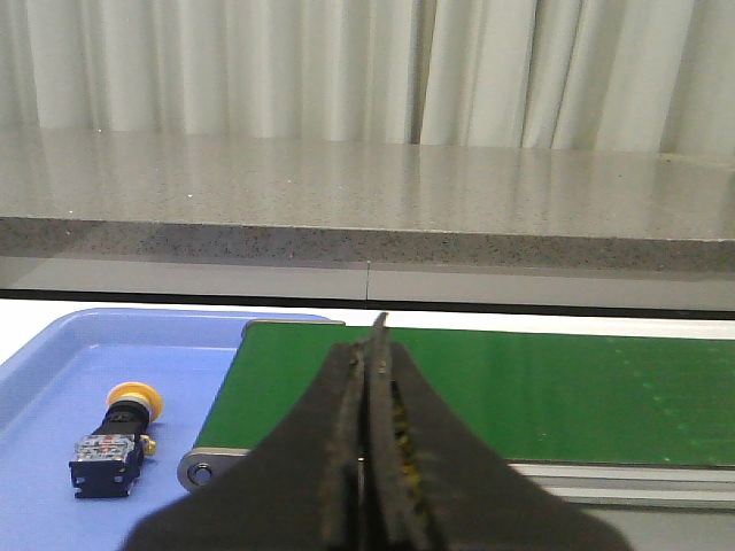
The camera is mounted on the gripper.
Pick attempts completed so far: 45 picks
Of the green belt near <550, 390> and point <643, 276>, which one is farther from the camera?
point <643, 276>

Roughly how far is the spot near <115, 440> from the green belt near <550, 390> in the actual scene?
approx. 28.4 cm

camera to the spot near <115, 440> distance pls
approx. 36.5 cm

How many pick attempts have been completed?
45 picks

Looking at this photo, what's the depth of the blue tray near <69, 357>?
approx. 49.9 cm

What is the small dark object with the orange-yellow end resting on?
It is resting on a blue, tray-like surface.

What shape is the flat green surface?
Roughly rectangular

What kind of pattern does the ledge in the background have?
Fine speckles

